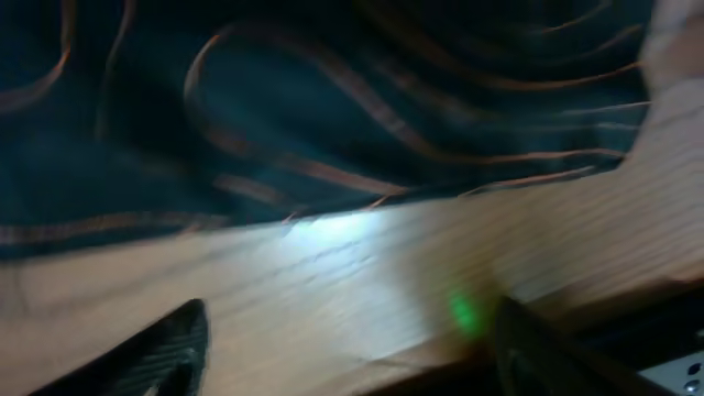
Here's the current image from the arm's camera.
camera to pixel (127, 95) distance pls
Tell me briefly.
Approximately 10.2 cm.
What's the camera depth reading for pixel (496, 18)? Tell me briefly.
The camera is 10.3 cm from pixel (496, 18).
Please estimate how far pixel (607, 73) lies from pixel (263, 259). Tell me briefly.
Roughly 13.8 cm in a straight line.
